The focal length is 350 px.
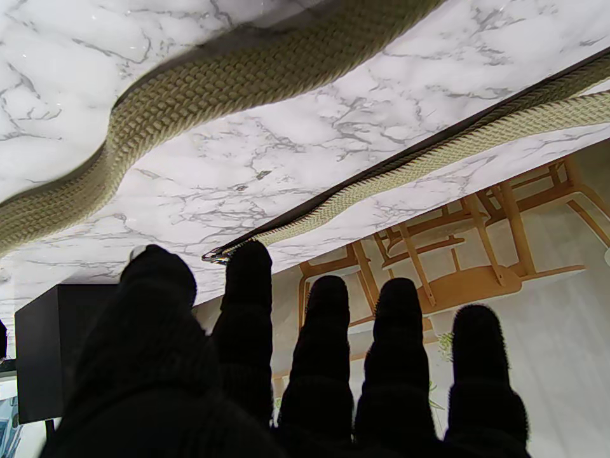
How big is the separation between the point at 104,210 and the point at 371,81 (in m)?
0.21

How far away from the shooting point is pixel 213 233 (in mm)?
370

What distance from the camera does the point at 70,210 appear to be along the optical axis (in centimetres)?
22.8

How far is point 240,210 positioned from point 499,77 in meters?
0.23

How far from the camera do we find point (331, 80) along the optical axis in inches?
6.82

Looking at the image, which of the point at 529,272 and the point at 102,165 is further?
the point at 529,272

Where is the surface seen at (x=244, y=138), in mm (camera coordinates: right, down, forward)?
(-39, -57, 225)

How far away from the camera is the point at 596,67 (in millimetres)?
228

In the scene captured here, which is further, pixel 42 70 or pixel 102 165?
pixel 102 165

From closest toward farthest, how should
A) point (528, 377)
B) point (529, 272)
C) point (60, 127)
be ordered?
point (60, 127) → point (528, 377) → point (529, 272)

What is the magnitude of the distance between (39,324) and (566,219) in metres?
0.78

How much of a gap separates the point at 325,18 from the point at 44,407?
48.4 cm

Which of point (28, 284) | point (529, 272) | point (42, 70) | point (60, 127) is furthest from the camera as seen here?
point (529, 272)

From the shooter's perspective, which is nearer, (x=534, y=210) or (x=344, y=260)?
(x=534, y=210)

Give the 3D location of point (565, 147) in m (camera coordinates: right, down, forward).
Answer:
(0.275, -0.086, 0.362)

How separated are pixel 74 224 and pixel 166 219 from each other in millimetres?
85

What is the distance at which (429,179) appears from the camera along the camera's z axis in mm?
363

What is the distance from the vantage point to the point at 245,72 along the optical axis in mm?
163

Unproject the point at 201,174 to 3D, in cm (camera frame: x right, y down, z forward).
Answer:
(-7.4, -3.9, 25.4)

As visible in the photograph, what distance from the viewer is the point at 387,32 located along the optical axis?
16.4 centimetres

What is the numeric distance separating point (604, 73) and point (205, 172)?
27.9cm

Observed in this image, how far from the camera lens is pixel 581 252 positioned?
543mm

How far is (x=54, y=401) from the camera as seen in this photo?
38.1cm
